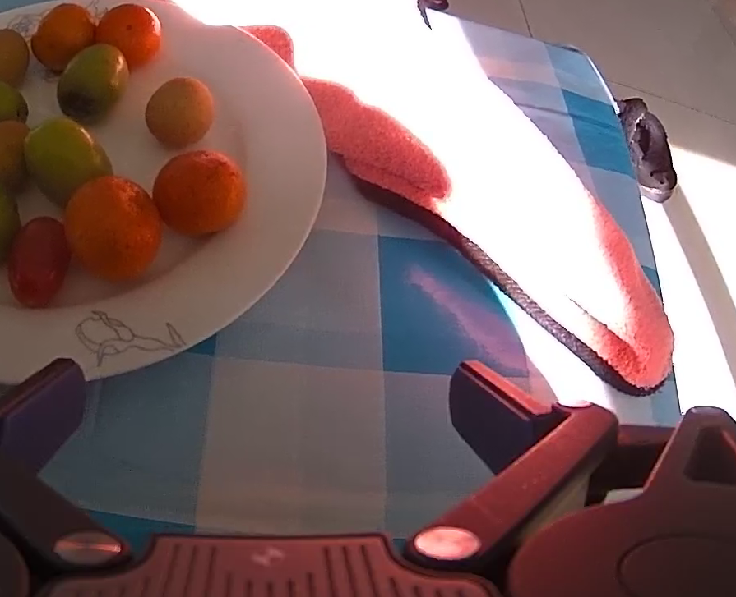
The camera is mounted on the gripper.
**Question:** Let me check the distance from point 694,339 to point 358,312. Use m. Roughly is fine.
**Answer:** 0.63 m

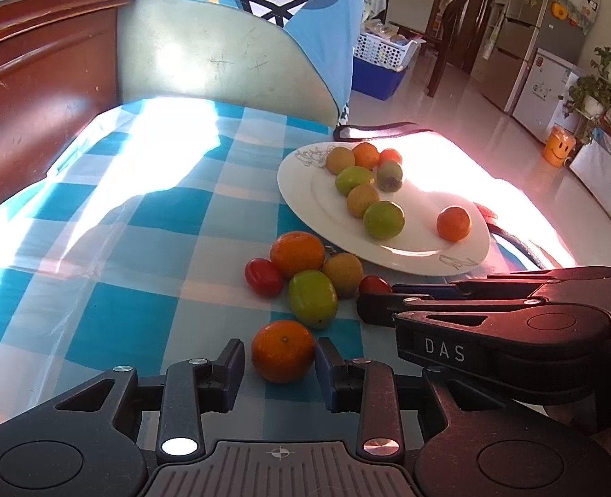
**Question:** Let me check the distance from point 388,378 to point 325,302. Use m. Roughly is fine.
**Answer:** 0.10 m

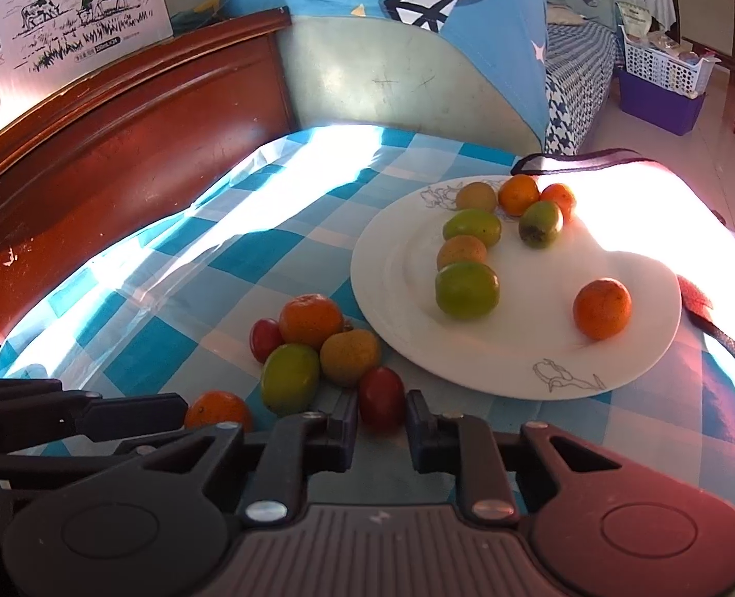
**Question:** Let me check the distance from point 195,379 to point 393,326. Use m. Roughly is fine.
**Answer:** 0.12 m

